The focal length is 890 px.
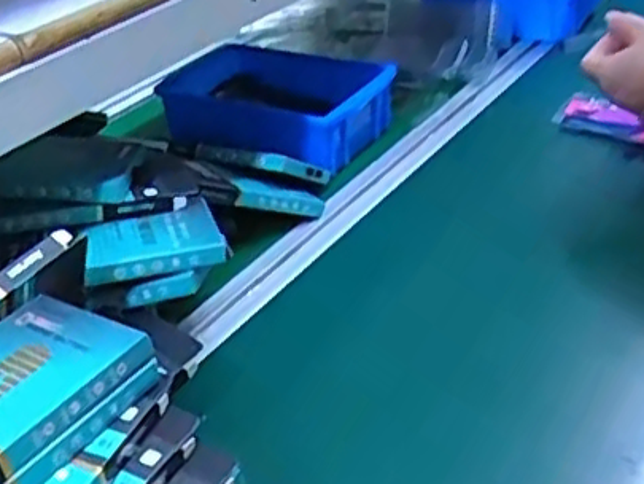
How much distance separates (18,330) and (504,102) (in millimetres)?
519

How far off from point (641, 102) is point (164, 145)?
0.373 m

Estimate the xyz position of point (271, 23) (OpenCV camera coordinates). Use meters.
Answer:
(-0.061, -0.263, 1.064)

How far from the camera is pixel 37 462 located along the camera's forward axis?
364 millimetres

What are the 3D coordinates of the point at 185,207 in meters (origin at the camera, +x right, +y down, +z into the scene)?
(-0.088, -0.022, 0.570)

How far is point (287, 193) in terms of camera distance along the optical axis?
0.690 metres

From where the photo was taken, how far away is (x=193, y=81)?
33.70 inches

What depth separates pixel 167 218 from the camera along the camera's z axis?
0.561 metres

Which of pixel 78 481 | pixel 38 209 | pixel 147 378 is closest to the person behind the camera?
pixel 78 481

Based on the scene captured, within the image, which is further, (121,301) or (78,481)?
(121,301)

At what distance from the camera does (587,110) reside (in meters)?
0.792

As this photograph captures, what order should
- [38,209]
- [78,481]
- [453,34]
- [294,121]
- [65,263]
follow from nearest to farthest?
[78,481], [65,263], [38,209], [294,121], [453,34]

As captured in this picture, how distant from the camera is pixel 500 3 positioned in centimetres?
99.2

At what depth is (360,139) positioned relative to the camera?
835 millimetres

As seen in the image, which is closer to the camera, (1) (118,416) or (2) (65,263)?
(1) (118,416)

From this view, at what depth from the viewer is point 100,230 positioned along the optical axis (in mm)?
542

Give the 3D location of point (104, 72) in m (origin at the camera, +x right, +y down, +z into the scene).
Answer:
(-0.313, -0.243, 1.265)

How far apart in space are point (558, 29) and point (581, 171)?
267mm

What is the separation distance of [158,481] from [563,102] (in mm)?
545

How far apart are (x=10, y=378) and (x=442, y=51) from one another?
0.651 m

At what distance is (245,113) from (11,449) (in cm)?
48.1

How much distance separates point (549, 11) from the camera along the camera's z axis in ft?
3.239

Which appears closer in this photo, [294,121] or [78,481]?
[78,481]
